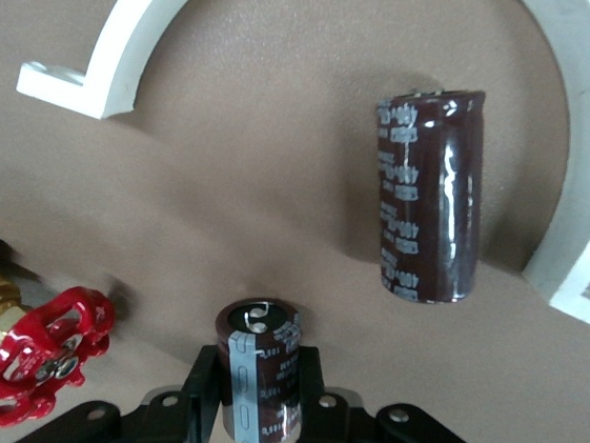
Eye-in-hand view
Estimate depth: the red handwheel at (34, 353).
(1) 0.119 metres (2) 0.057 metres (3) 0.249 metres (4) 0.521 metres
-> (1) 0.119 metres
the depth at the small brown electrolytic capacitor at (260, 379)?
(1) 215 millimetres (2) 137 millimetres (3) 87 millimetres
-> (2) 137 millimetres
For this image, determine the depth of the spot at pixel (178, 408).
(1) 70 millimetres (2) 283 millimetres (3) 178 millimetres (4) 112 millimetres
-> (4) 112 millimetres
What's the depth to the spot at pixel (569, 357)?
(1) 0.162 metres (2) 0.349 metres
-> (1) 0.162 metres
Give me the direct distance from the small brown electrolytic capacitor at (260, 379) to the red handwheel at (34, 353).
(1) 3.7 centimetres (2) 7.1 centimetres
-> (2) 7.1 centimetres
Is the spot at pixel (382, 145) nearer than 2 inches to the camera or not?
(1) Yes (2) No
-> (2) No
